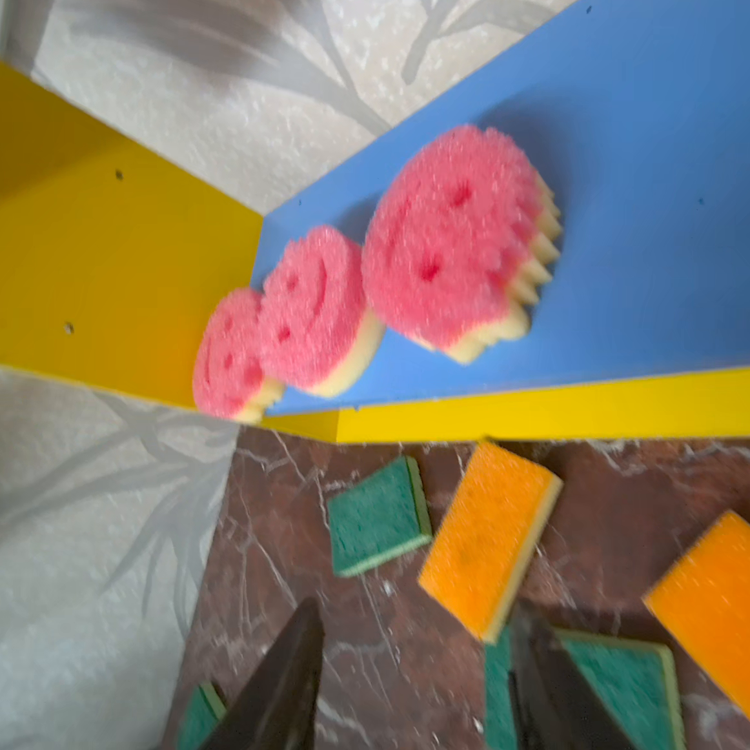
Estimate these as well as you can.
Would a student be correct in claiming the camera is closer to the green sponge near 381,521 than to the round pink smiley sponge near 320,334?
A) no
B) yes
A
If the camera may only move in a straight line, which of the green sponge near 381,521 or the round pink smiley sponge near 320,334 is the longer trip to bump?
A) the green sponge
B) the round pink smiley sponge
A
